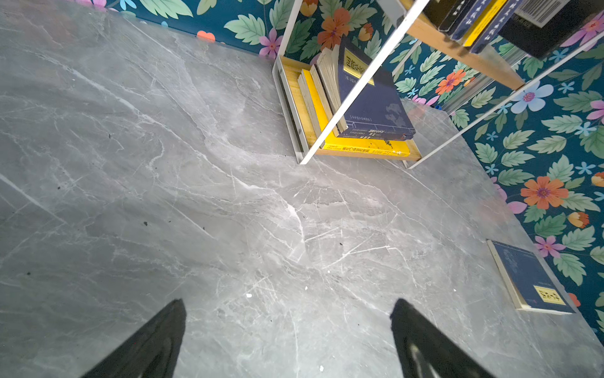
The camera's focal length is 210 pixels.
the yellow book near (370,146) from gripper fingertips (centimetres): 32
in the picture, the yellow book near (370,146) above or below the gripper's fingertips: above
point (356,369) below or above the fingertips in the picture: below
